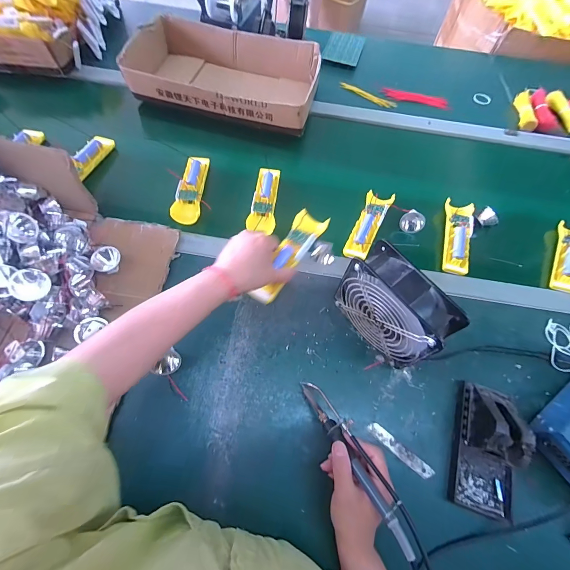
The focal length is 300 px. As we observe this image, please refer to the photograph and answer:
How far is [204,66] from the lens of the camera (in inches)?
30.02

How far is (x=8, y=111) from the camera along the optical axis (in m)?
0.813

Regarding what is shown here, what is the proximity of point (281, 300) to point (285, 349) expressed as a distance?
0.086 m

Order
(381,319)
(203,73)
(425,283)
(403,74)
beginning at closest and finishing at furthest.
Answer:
(425,283) → (381,319) → (203,73) → (403,74)

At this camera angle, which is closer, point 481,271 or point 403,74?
point 403,74

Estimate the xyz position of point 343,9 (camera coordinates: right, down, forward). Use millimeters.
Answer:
(372, -1761, 1898)

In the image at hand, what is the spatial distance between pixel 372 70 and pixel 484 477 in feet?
3.152

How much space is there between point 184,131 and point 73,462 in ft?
2.645

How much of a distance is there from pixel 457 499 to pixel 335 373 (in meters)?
0.219

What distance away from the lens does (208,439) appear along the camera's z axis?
407 millimetres

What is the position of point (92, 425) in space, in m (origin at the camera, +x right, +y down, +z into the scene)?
(-0.171, 0.125, 0.264)

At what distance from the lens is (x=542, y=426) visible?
400 millimetres

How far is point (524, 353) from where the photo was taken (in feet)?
1.578

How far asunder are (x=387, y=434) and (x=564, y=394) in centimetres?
27.2

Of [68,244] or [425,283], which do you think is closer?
[425,283]

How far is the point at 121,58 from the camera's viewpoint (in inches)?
25.16

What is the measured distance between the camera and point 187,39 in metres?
0.741

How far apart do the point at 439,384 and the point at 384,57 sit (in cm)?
90.3

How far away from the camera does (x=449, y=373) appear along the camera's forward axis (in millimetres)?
467

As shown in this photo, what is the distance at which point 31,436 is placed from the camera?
0.221 metres

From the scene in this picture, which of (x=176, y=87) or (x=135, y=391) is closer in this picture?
(x=135, y=391)

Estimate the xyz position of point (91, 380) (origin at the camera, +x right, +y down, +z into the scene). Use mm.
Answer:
(-178, 88, 272)

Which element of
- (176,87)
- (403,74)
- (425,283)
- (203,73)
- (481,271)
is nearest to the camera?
(425,283)
